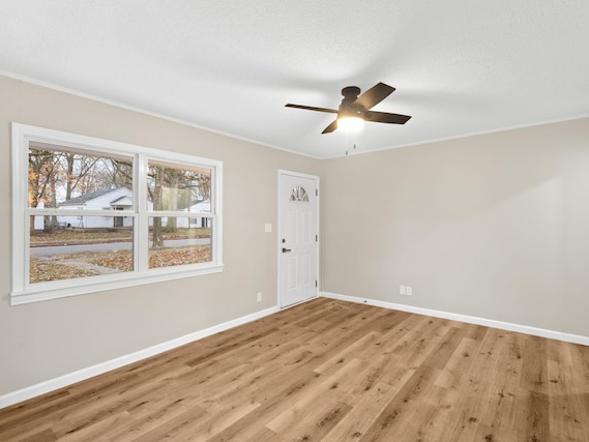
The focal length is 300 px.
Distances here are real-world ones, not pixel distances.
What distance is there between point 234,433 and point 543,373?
2.74 metres

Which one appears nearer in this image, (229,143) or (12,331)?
(12,331)

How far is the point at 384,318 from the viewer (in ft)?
13.9

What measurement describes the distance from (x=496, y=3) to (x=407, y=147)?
9.90ft

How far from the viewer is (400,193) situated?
4.59m

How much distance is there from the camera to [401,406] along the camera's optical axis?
227cm

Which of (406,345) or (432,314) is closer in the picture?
(406,345)

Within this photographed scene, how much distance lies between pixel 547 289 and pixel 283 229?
345cm

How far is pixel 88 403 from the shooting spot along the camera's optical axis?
2415 mm

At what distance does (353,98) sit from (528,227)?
2.75 metres

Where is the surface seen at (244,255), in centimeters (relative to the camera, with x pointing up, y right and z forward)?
(-47, -68, 422)

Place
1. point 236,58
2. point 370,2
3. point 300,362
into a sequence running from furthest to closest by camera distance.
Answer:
point 300,362 > point 236,58 > point 370,2

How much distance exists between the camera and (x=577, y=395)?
233cm

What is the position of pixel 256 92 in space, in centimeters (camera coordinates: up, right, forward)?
(114, -34, 271)

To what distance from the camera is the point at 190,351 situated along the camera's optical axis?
10.9ft

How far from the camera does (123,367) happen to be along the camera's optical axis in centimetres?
297

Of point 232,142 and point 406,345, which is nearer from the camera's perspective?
point 406,345

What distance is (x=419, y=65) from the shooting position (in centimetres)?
218

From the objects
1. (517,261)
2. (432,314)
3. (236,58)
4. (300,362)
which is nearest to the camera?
(236,58)

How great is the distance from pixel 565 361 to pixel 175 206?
172 inches

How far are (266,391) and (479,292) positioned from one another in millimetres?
3017

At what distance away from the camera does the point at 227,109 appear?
123 inches

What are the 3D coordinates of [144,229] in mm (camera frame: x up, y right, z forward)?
(-85, -1562, 3234)
